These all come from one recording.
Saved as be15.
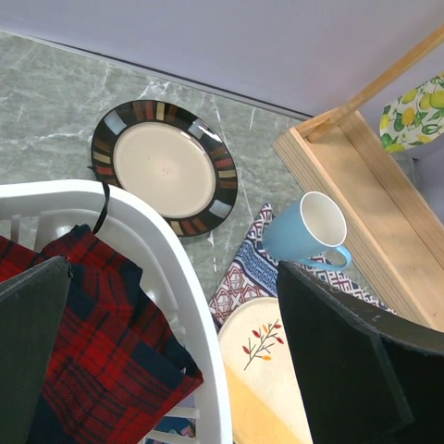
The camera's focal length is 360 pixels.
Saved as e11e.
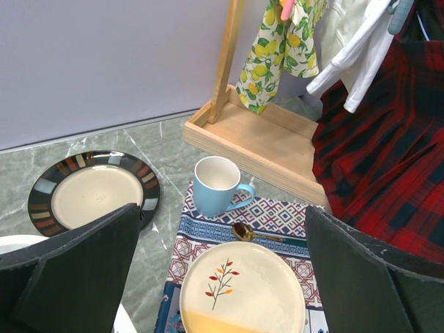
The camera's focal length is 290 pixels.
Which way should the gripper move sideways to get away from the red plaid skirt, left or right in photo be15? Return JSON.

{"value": "right"}

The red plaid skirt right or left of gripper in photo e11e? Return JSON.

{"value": "right"}

